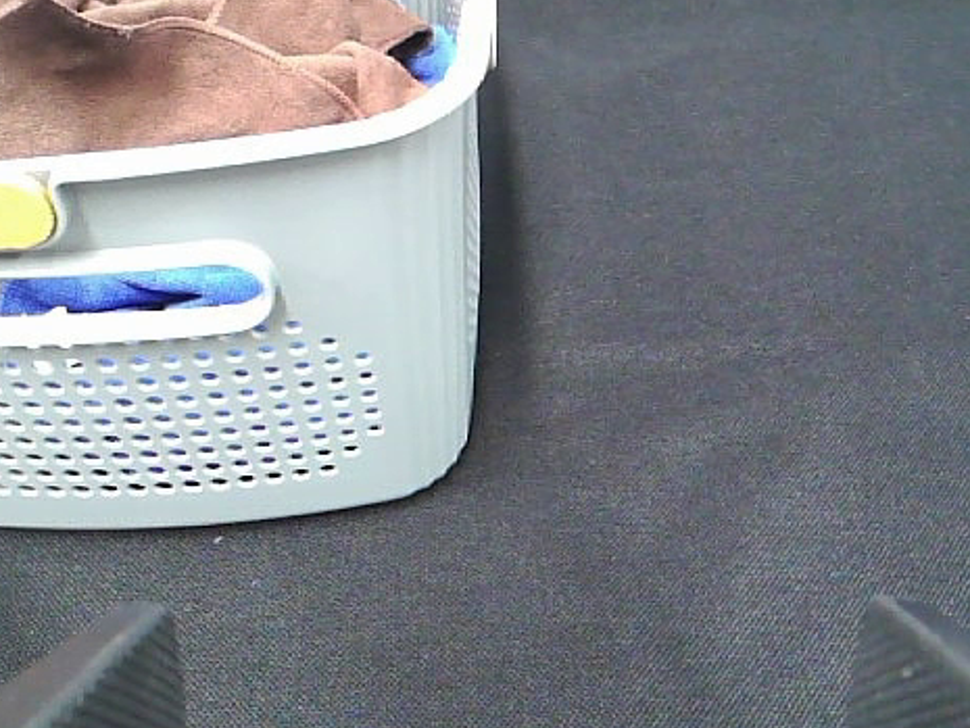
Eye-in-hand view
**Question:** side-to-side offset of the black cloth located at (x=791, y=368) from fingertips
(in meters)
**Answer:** 0.134 m to the right

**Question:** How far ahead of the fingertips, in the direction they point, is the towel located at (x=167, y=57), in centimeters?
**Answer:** 37.4 cm

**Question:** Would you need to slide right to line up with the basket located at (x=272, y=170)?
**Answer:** No

